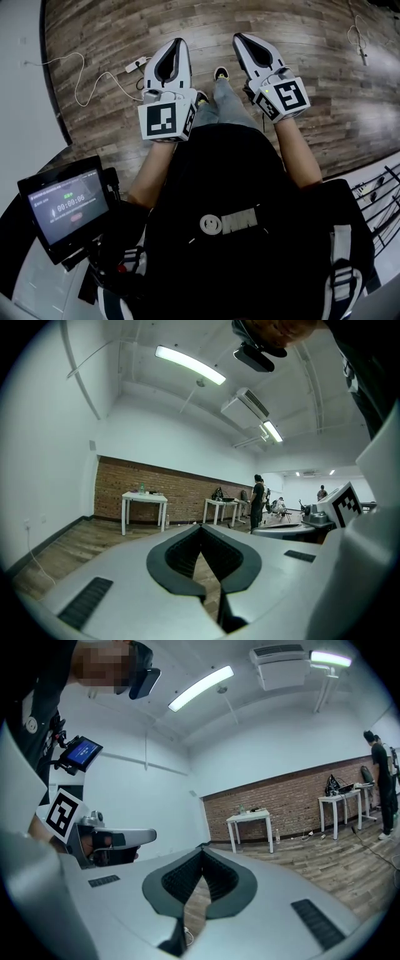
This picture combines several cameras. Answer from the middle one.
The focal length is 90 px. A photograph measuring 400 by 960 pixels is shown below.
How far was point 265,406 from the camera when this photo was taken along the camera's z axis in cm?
188.2

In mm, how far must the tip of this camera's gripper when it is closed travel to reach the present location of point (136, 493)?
2010

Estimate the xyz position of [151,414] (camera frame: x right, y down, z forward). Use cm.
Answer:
(-118.2, -162.4, 194.8)

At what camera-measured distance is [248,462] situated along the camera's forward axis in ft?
12.645

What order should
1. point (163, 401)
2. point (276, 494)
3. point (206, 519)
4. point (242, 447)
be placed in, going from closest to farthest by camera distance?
1. point (163, 401)
2. point (206, 519)
3. point (242, 447)
4. point (276, 494)

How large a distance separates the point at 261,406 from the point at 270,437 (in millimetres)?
1892

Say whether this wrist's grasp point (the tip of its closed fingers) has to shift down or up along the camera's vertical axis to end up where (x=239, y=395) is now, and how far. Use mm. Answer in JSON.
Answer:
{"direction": "up", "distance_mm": 1653}

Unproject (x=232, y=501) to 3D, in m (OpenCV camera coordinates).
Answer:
(0.944, 0.612, 2.554)

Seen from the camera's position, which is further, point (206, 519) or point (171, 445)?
point (206, 519)

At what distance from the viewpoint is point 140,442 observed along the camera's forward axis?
185.5cm

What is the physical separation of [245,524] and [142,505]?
10.458 ft

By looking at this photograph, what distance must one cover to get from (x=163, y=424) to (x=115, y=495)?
2.031m

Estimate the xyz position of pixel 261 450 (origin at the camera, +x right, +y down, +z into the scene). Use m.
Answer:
(2.889, -1.344, 3.786)

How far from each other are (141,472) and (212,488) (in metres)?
2.082

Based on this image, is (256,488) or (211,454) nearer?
(256,488)

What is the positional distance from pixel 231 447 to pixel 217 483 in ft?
4.775

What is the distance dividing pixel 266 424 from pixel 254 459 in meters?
2.466

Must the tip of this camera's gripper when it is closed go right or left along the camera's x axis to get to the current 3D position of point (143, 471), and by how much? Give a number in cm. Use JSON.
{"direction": "left", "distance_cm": 129.7}

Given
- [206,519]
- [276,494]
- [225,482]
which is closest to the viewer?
[206,519]

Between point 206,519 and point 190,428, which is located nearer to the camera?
point 190,428

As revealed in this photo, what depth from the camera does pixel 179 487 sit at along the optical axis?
243.0cm

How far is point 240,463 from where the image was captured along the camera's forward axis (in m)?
3.528

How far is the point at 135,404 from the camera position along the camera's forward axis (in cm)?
171.5

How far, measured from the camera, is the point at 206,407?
2223 millimetres

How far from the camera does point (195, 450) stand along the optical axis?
254.1cm

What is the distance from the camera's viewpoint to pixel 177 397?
1.877 meters

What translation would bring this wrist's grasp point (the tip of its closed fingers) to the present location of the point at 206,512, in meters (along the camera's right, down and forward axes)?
(0.226, 0.943, 2.656)
